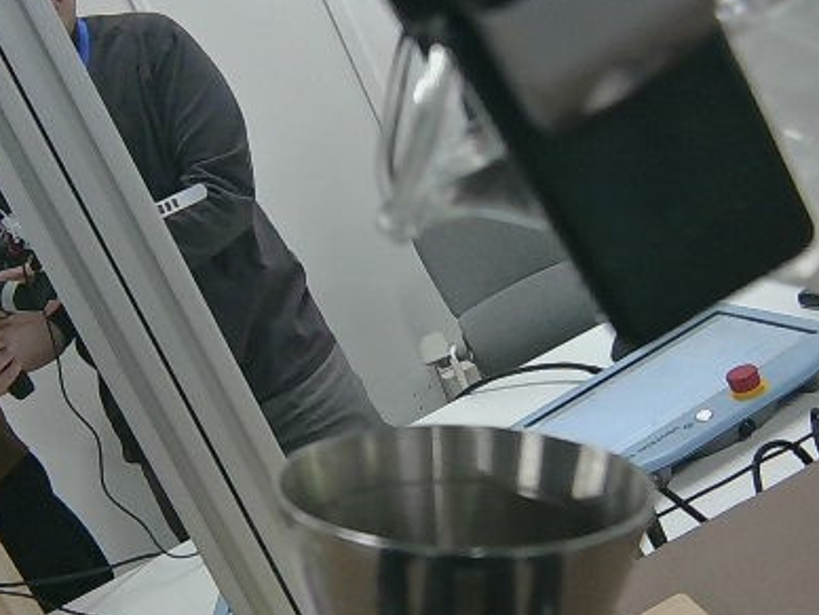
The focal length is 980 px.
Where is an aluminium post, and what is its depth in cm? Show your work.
Position in the image: (62, 222)
Edges: (54, 278), (160, 221)
Span in the image = sqrt((160 - 54)**2 + (278 - 221)**2) = 120 px
Actual span ~ 5.9 cm
Depth = focal length * actual span / span in the image = 980 * 5.9 / 120 = 48.2 cm
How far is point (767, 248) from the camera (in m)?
0.149
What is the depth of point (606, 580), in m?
0.229
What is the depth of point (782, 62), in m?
0.163
